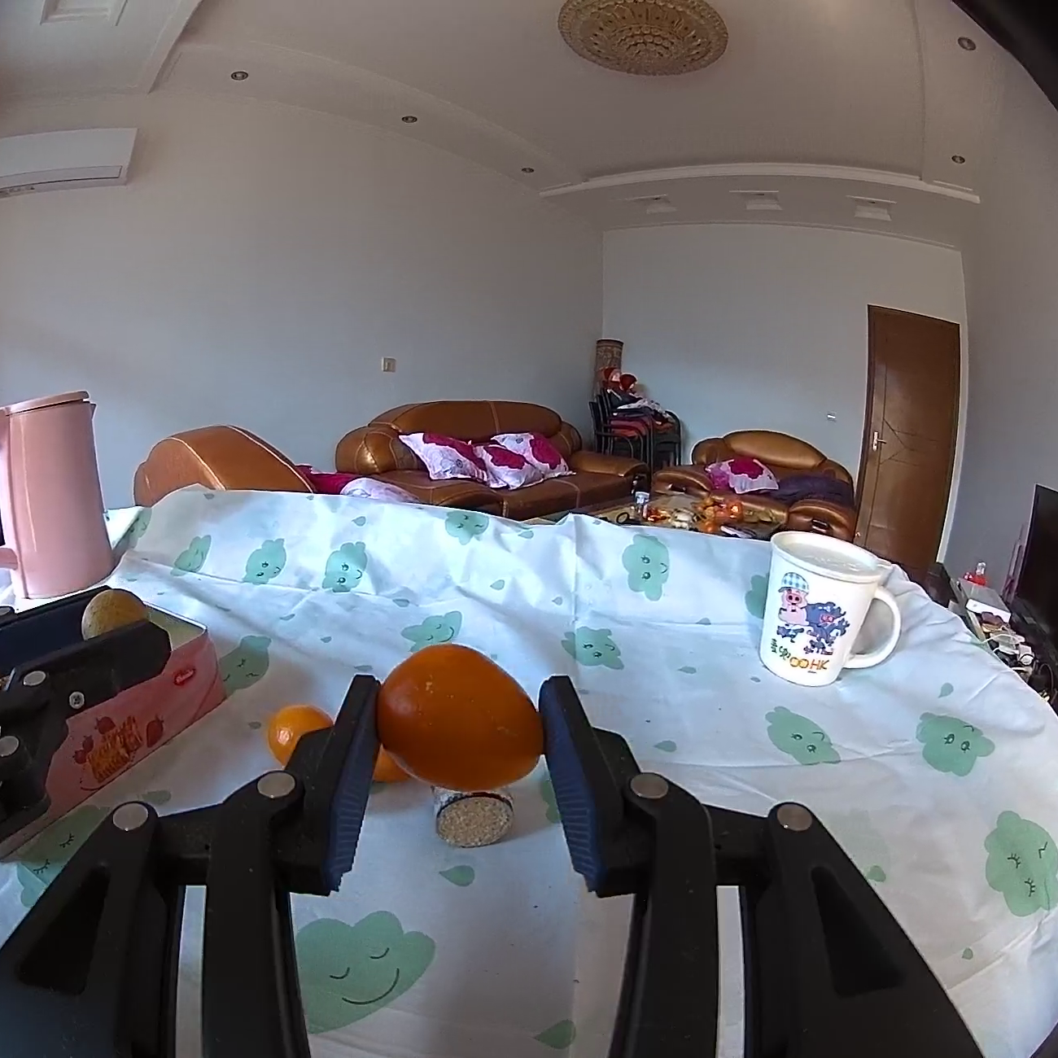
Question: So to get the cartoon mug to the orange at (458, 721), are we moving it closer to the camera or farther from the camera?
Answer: closer

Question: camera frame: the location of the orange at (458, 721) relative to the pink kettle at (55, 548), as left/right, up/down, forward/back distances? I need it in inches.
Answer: 17.0 right, 1.9 down, 11.9 back

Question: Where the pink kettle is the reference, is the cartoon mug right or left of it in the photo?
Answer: right

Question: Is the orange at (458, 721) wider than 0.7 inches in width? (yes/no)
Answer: yes

